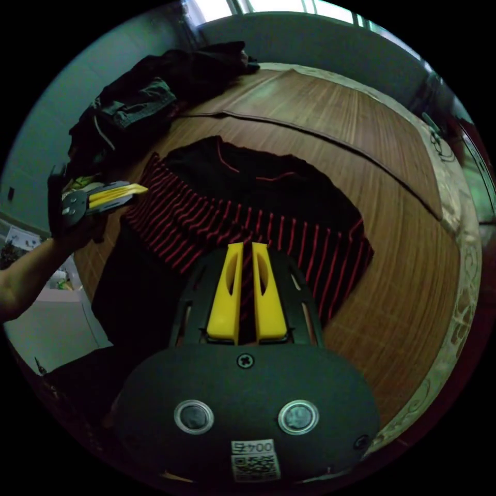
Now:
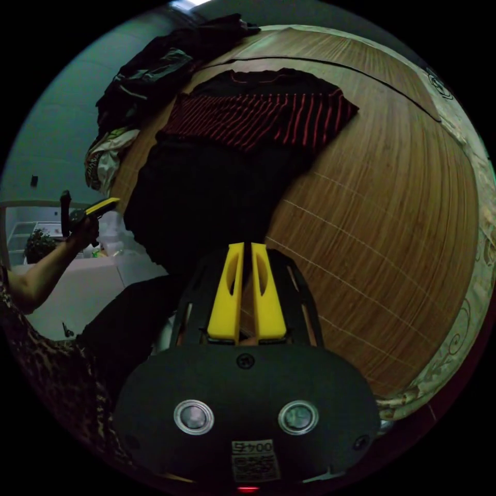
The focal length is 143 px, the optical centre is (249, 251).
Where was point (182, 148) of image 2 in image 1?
[152, 267]
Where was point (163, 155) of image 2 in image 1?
[129, 260]
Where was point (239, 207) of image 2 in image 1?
hidden
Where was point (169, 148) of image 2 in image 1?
[136, 255]
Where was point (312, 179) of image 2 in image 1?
hidden
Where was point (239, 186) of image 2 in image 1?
hidden
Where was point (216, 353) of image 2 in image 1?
on the gripper
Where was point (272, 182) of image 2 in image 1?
hidden
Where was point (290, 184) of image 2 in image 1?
hidden
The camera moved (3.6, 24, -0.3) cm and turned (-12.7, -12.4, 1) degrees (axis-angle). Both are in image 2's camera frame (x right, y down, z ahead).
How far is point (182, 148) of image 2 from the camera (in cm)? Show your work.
In image 1: (152, 267)
Lens distortion: too large to triangulate
Depth by eye: about 29.1 cm
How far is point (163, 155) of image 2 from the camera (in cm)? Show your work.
In image 1: (129, 260)
Lens distortion: too large to triangulate
Depth by eye: about 31.9 cm
